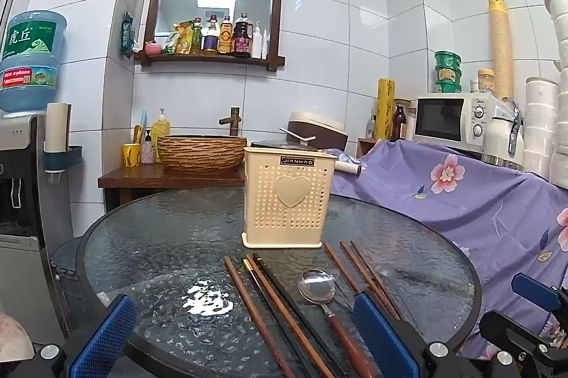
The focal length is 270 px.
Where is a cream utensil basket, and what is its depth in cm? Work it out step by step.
Position in the image: (289, 184)
Opposite edges: (245, 197), (328, 200)
Span in pixels = sqrt((328 - 245)**2 + (200 - 197)**2) = 83 px
Physical span ~ 13.3 cm
Distance from the camera = focal length * physical span / span in pixels = 270 * 13.3 / 83 = 43.3 cm
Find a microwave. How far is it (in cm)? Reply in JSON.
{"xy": [453, 121], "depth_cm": 82.9}
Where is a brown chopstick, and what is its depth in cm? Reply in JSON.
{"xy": [251, 306], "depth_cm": 28.1}
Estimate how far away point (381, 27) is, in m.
1.25
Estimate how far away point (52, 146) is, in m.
0.71
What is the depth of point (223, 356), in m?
0.22
